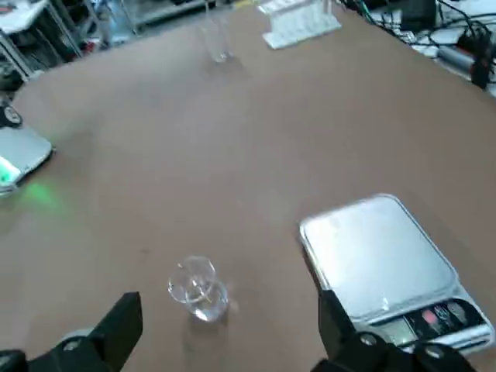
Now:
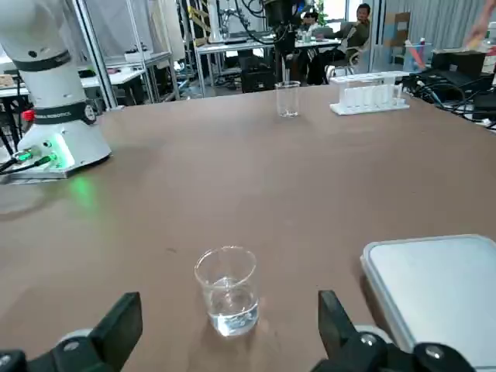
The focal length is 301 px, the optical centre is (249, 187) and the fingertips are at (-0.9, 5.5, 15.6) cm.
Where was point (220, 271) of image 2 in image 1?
[190, 277]
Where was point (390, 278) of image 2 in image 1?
[320, 251]
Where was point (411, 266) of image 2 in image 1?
[338, 237]
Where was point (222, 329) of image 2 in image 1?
[203, 317]
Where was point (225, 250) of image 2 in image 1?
[190, 260]
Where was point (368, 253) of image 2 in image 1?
[303, 229]
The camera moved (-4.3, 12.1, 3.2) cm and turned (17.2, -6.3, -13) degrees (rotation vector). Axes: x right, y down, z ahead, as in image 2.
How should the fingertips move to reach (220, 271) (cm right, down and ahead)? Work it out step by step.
Match in image 1: (190, 277)
Lens distortion: small
With the camera's turn undone = (190, 277) rotated by (-17.2, 6.3, 13) degrees = (186, 370)
Parallax in y = 370 − 271 = 99 px
Pixels from centre = 370 − 187 = 183 px
Depth = (focal length × move down − pixels from centre × move ahead) ÷ parallax = (301 × 12.1 − 183 × 3.2) ÷ 99 = (3642.1 − 585.6) ÷ 99 = 3056.5 ÷ 99 = 30.9 cm
Right of the camera = (x − centre x) × depth ÷ focal length = (220 − 249) × 30.9 ÷ 301 = -3.0 cm
Down from the camera = (y − centre y) × depth ÷ focal length = (271 − 187) × 30.9 ÷ 301 = 8.6 cm
Offset = (right, down, depth) − fingertips = (-3.0, 8.6, 30.9) − (-0.9, 5.5, 15.6) = (-2.1, 3.1, 15.3) cm
Between the fingers? no
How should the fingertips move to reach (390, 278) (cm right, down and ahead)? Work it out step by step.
Match in image 1: (320, 251)
Lens distortion: small
With the camera's turn undone = (320, 251) rotated by (-17.2, 6.3, 13) degrees = (337, 381)
Parallax in y = 381 − 278 = 103 px
Pixels from centre = 381 − 187 = 194 px
Depth = (focal length × move down − pixels from centre × move ahead) ÷ parallax = (301 × 12.1 − 194 × 3.2) ÷ 103 = (3642.1 − 620.8) ÷ 103 = 3021.3 ÷ 103 = 29.3 cm
Right of the camera ≈ 13.9 cm
Down from the camera ≈ 9.0 cm
Offset = (right, down, depth) − fingertips = (13.9, 9.0, 29.3) − (-0.9, 5.5, 15.6) = (14.8, 3.5, 13.7) cm
Between the fingers? no
